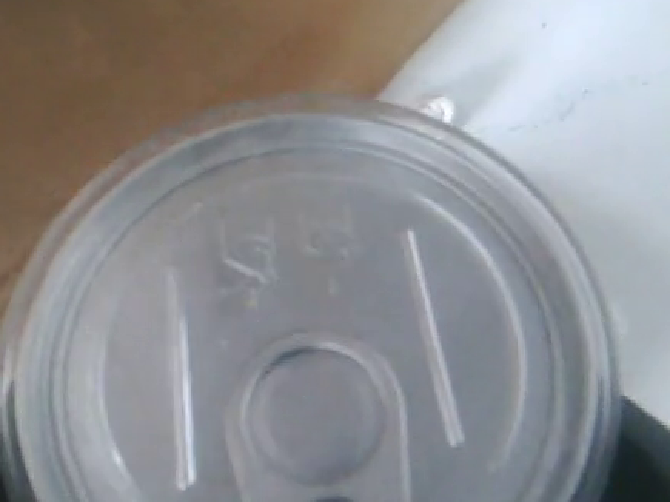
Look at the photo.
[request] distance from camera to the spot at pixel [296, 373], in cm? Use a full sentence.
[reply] Seen from the camera, the spot at pixel [296, 373] lies at a depth of 7.2 centimetres.
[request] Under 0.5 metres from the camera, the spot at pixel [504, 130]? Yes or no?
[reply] yes
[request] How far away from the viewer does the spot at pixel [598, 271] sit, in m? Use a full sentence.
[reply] Looking through the camera, the spot at pixel [598, 271] is about 0.243 metres away.
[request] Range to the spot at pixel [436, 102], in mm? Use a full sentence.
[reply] The depth of the spot at pixel [436, 102] is 274 millimetres.
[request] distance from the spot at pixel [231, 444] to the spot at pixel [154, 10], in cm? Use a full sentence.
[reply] The distance separating the spot at pixel [231, 444] and the spot at pixel [154, 10] is roughly 9.9 centimetres.
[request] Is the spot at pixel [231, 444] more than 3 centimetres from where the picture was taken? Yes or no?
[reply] yes
